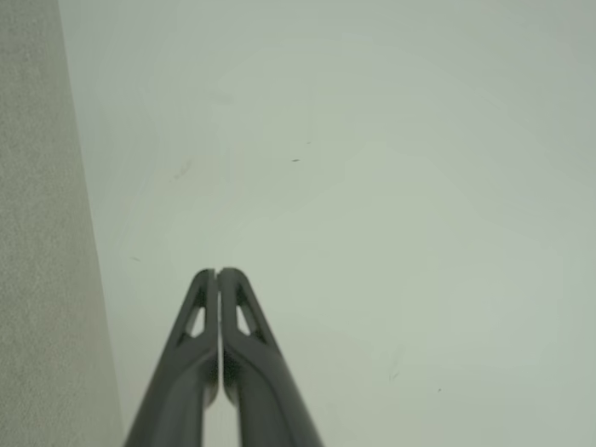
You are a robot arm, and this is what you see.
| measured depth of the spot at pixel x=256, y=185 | 0.636 m |
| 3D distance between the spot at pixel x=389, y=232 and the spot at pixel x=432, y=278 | 0.131 m |
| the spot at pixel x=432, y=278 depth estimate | 0.779 m |
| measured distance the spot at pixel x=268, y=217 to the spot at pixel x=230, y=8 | 0.297 m |
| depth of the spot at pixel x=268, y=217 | 0.665 m |
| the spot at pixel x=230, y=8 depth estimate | 0.521 m |
